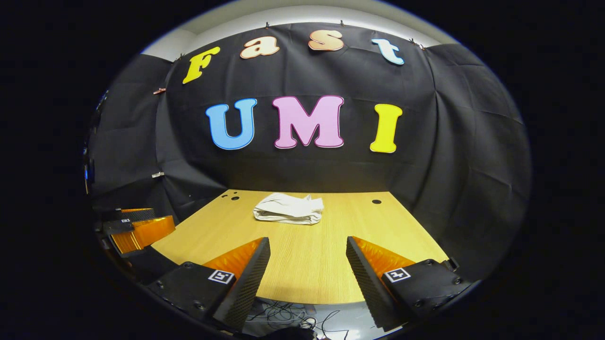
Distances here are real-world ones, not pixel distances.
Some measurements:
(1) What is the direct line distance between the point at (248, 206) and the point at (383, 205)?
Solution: roughly 75.0 cm
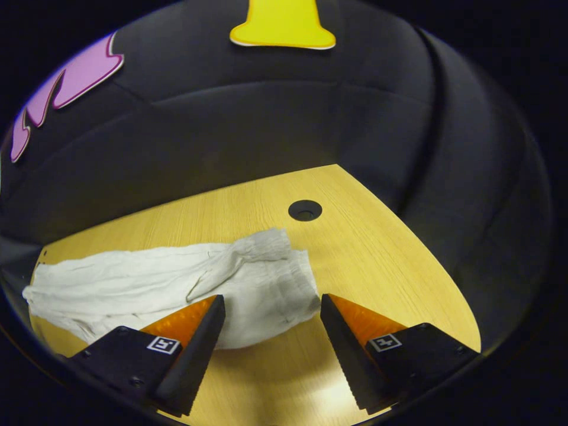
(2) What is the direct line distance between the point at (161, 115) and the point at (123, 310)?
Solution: roughly 30.5 cm
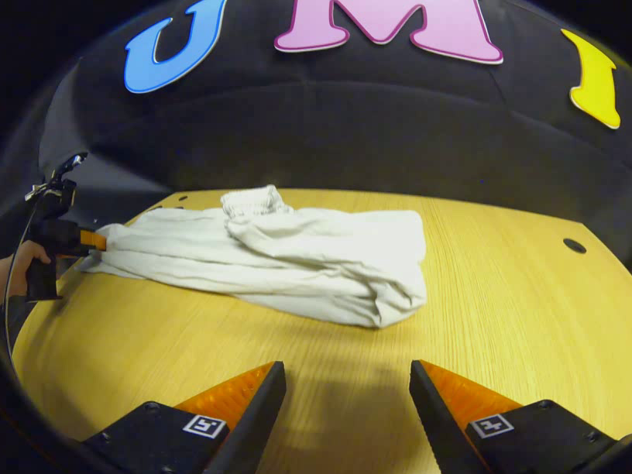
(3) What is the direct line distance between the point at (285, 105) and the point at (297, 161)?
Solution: roughly 13.0 cm
